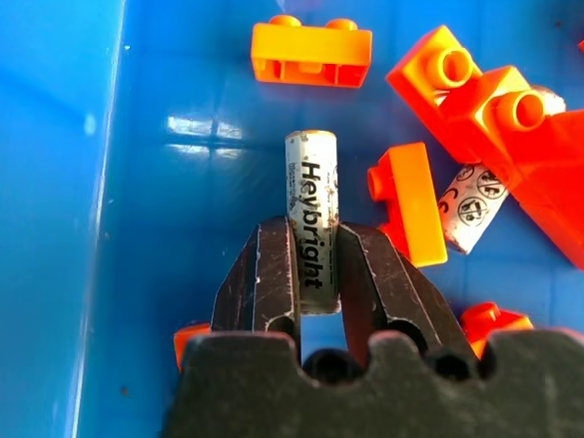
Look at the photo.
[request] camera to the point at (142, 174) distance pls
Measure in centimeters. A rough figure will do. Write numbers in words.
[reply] eleven centimetres
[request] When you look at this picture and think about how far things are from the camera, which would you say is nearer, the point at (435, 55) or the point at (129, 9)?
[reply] the point at (435, 55)
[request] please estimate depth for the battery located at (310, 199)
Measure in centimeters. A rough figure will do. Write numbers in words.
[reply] eleven centimetres
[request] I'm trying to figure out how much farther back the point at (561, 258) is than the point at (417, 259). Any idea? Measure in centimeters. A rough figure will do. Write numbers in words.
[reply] two centimetres
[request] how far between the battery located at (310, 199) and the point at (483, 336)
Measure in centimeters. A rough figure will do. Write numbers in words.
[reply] six centimetres
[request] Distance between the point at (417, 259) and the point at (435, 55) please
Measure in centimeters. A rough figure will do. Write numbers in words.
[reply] five centimetres
